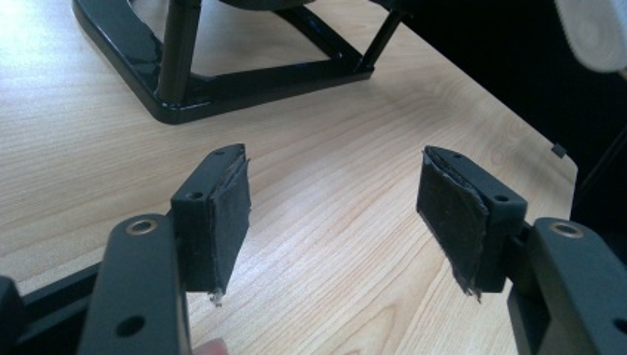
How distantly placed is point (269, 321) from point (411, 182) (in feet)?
0.594

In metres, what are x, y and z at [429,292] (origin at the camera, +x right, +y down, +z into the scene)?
(0.077, 0.076, 0.213)

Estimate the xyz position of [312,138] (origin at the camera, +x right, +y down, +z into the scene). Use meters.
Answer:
(-0.001, -0.033, 0.266)

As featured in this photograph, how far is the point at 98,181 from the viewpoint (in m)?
0.165

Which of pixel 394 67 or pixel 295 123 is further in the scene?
pixel 394 67

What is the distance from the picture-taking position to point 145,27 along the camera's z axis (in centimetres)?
24.6

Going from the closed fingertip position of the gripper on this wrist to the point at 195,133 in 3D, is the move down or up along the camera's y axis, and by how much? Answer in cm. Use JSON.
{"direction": "up", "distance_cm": 2.5}

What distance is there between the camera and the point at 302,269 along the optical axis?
0.602 feet

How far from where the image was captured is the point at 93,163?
170mm

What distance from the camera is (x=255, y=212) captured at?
19.5cm

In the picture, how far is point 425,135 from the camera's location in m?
0.356

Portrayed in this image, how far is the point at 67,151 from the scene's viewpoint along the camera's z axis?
0.168 metres

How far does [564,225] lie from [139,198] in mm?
177

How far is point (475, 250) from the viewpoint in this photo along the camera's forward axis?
81mm

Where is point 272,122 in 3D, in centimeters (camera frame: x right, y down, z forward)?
(-3.3, -4.4, 25.7)

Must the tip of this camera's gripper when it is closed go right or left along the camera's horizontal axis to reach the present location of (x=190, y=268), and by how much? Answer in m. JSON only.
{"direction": "left", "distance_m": 0.035}

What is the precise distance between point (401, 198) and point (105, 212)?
8.09 inches

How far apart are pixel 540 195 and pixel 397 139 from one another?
0.691 feet

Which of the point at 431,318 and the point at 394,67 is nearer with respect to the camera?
the point at 431,318

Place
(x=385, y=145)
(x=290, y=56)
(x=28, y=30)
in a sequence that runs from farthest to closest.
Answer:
(x=290, y=56) > (x=385, y=145) > (x=28, y=30)

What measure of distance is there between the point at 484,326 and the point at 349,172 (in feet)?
0.465

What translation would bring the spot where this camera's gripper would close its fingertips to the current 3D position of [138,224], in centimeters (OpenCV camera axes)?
(-4.5, 1.5, -3.5)

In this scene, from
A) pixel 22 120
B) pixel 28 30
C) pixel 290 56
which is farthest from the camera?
pixel 290 56

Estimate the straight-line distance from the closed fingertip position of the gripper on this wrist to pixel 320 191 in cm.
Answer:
12.2

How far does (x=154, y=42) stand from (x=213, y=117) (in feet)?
0.248

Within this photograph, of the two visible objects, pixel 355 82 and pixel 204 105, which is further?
pixel 355 82

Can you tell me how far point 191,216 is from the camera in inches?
2.93
